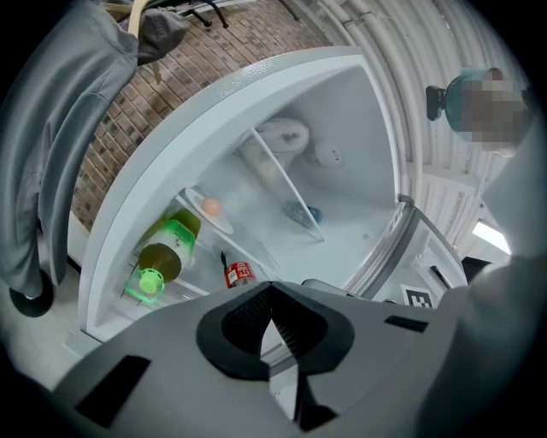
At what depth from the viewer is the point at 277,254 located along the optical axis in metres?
0.518

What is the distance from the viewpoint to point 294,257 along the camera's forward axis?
0.460 meters

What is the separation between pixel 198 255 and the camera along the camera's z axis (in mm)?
496

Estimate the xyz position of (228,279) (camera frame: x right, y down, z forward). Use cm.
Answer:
(-14.6, 20.8, 39.9)

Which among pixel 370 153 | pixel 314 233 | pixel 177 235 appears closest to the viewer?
pixel 177 235

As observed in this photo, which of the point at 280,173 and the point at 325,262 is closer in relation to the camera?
the point at 280,173

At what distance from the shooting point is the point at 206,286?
52.6 centimetres

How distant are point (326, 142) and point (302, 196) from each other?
1.023 ft

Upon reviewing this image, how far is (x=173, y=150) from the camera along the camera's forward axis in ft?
0.279

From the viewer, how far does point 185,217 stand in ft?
1.063

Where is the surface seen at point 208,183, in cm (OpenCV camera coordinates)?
(-24.8, -13.4, 46.1)

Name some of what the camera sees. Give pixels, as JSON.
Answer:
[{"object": "plate", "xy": [224, 225]}]

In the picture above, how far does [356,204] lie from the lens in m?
0.430

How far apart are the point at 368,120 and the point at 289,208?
424 millimetres

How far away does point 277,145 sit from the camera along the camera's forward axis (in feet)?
1.220

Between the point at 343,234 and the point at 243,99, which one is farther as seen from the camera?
the point at 343,234

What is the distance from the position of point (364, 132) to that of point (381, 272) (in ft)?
1.161

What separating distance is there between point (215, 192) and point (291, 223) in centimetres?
35.5
